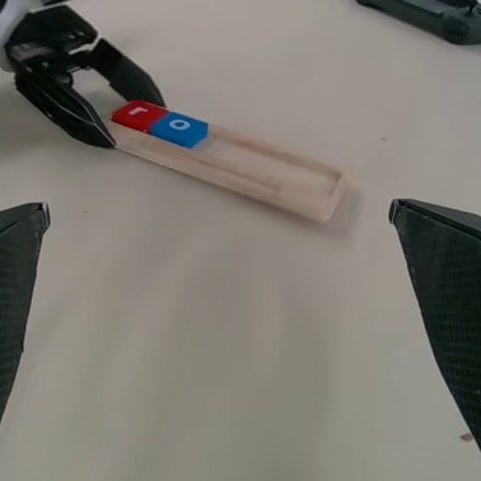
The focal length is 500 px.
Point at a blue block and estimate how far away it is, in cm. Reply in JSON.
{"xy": [183, 130], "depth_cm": 34.5}
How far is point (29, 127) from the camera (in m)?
0.350
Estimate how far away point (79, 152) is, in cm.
33.2
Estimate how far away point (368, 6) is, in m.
0.718
